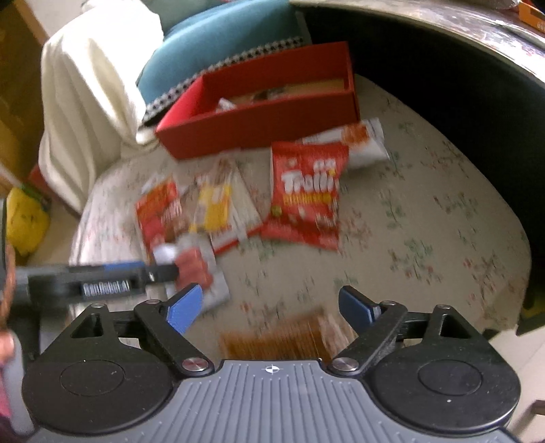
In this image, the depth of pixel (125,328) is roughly 8 centimetres.
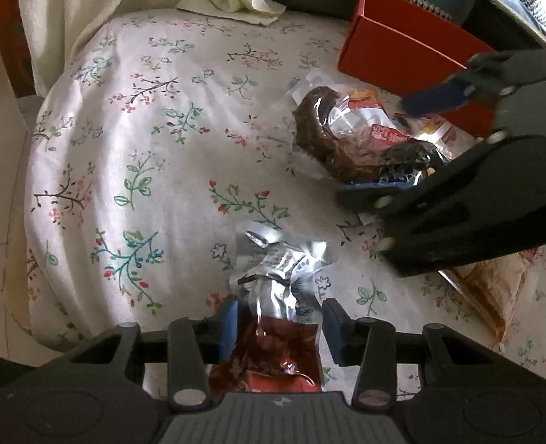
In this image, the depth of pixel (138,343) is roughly 8 centimetres.
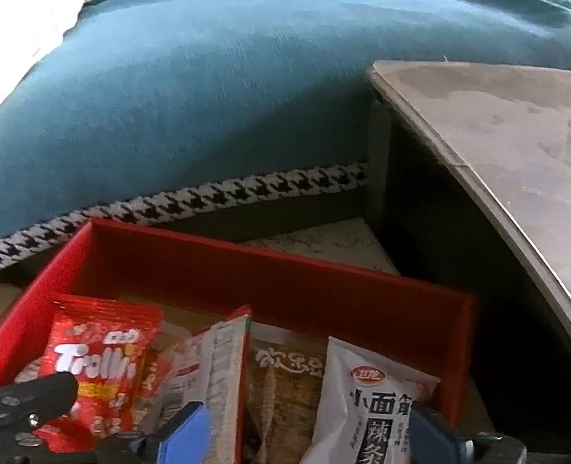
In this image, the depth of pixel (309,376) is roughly 25 centimetres.
